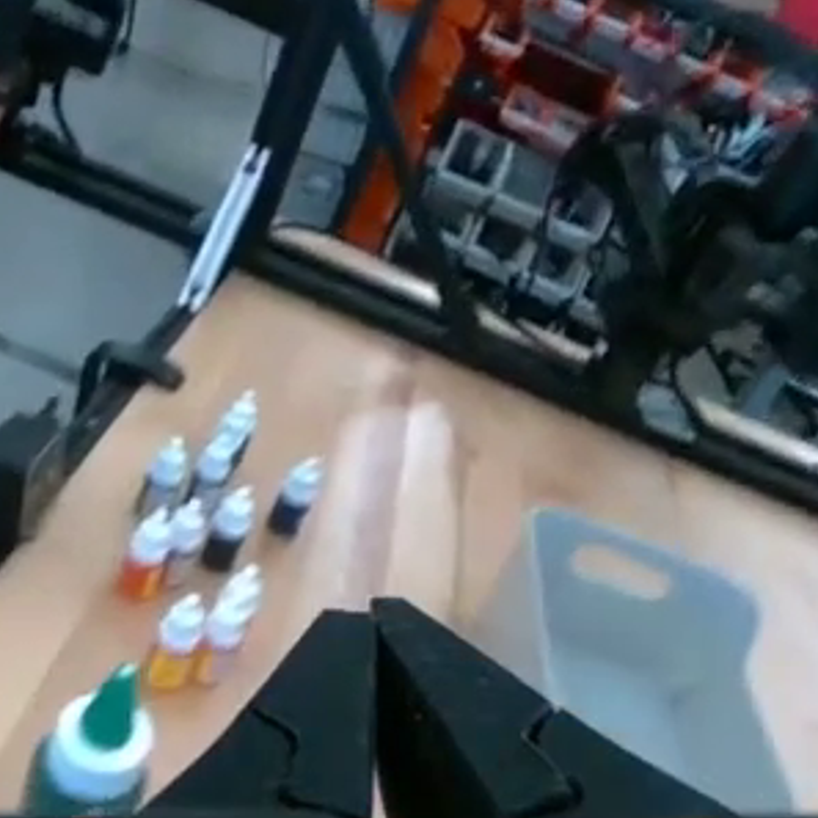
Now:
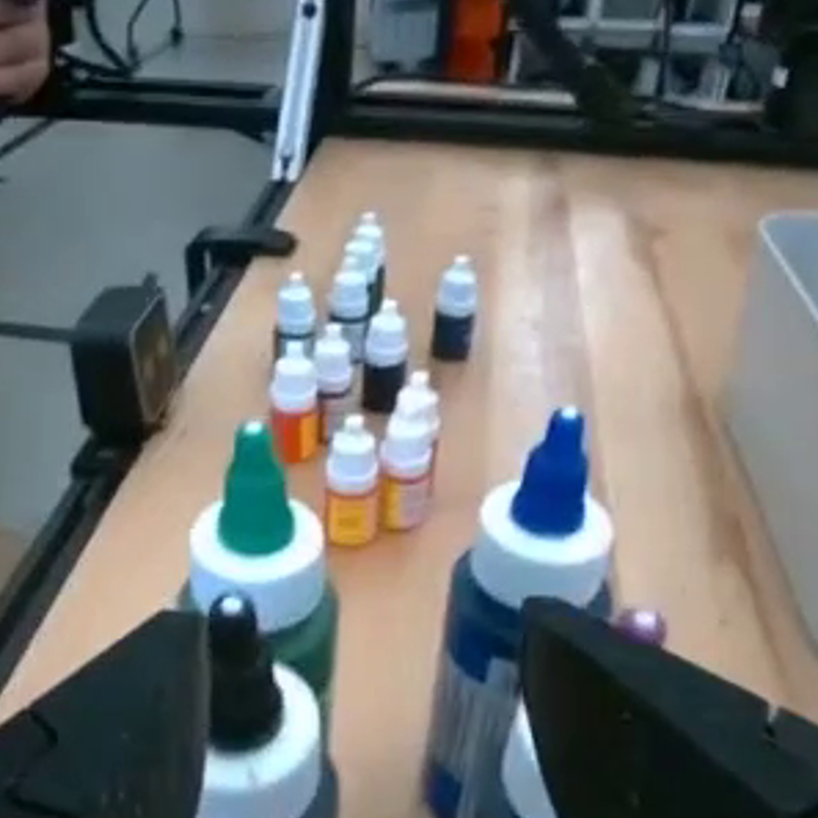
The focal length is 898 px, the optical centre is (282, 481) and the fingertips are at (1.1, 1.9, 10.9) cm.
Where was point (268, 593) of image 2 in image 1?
[107, 779]
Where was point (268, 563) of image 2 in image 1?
[111, 758]
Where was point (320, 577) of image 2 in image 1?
[142, 764]
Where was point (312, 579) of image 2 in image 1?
[137, 769]
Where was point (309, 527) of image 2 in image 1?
[143, 727]
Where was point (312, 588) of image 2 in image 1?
[136, 774]
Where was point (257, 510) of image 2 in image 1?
[114, 721]
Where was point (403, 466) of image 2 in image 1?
[219, 642]
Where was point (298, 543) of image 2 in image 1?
[134, 743]
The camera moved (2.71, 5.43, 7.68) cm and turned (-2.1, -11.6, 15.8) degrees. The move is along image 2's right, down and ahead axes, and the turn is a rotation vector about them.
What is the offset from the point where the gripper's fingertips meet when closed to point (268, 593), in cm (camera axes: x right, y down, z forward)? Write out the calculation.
Same point in image 1: (107, 779)
Lens distortion: small
Without the rotation = (107, 779) rotated by (2.1, 11.6, -15.8) degrees = (371, 751)
Shift in y = 751 − 593 = 158 px
Pixels from centre = 751 − 481 = 270 px
Depth = (focal length × move down − pixels from centre × move ahead) / shift = (898 × 5.43 − 270 × 7.68) / 158 = (4876.14 − 2073.6) / 158 = 2802.54 / 158 = 17.7 cm
Right of the camera = (x − centre x) × depth / focal length = (268 − 282) × 17.7 / 898 = -0.3 cm
Down from the camera = (y − centre y) × depth / focal length = (593 − 481) × 17.7 / 898 = 2.2 cm
From the fingertips = (right, down, depth) − fingertips = (-0.3, 2.2, 17.7) − (1.1, 1.9, 10.9) = (-1.4, 0.3, 6.8) cm
If I closed now, would that point be between the fingertips? no
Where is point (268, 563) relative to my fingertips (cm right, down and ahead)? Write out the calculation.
Same point in image 1: (111, 758)
Lens distortion: small
Without the rotation = (111, 758) rotated by (2.1, 11.6, -15.8) degrees = (369, 731)
Shift in y = 731 − 563 = 168 px
Pixels from centre = 731 − 481 = 250 px
Depth = (focal length × move down − pixels from centre × move ahead) / shift = (898 × 5.43 − 250 × 7.68) / 168 = (4876.14 − 1920) / 168 = 2956.14 / 168 = 17.6 cm
Right of the camera = (x − centre x) × depth / focal length = (268 − 282) × 17.6 / 898 = -0.3 cm
Down from the camera = (y − centre y) × depth / focal length = (563 − 481) × 17.6 / 898 = 1.6 cm
From the fingertips = (right, down, depth) − fingertips = (-0.3, 1.6, 17.6) − (1.1, 1.9, 10.9) = (-1.4, -0.3, 6.7) cm
If I closed now, would that point be between the fingertips? no
